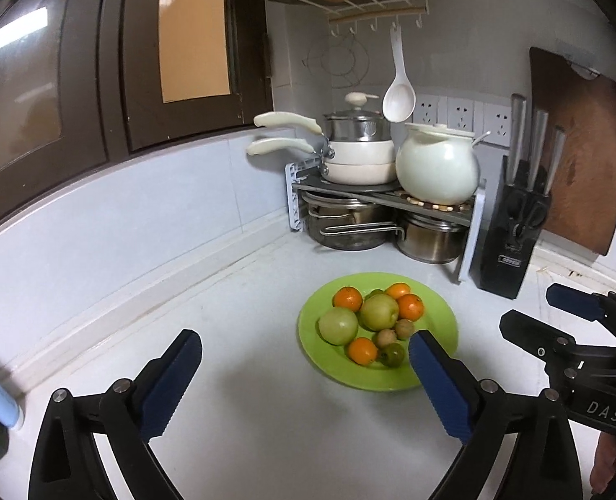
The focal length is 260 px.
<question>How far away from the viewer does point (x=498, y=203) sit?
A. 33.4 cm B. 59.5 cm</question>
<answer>A</answer>
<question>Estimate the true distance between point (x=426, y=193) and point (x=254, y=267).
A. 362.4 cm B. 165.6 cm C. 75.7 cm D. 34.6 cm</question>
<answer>D</answer>
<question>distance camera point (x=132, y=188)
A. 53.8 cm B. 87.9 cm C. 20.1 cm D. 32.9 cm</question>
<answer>D</answer>
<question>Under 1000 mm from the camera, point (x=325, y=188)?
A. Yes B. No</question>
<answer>A</answer>
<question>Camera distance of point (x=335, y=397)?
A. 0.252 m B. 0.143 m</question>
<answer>A</answer>
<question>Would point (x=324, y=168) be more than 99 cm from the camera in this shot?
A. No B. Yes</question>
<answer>A</answer>
